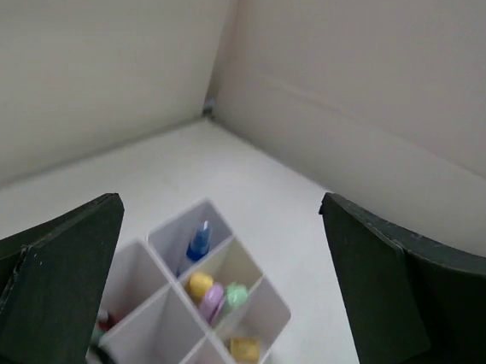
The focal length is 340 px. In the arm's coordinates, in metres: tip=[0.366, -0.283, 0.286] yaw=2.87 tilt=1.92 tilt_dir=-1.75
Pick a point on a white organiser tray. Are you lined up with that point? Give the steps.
White organiser tray: pixel (261, 275)
Where the gripper would land if lowered vertically: below the picture
Error right in the picture: about 0.085 m
Error up in the picture: about 0.131 m
Picture right, in the arm's axes = (cos(yaw), sin(yaw)) = (cos(2.87), sin(2.87)) = (-0.963, 0.268)
Picture up, in the arm's axes = (-sin(yaw), cos(yaw)) = (-0.268, -0.963)
Move = error right * picture right + error up * picture up = 0.085 * (-0.963, 0.268) + 0.131 * (-0.268, -0.963) = (-0.117, -0.103) m
Target = tip + move = (0.366, -0.283) + (-0.117, -0.103) = (0.249, -0.386) m
Length of the move = sqrt((-0.117)^2 + (-0.103)^2) = 0.156 m
Lined up (within 0.02 m)? 0.156 >= 0.02, so no
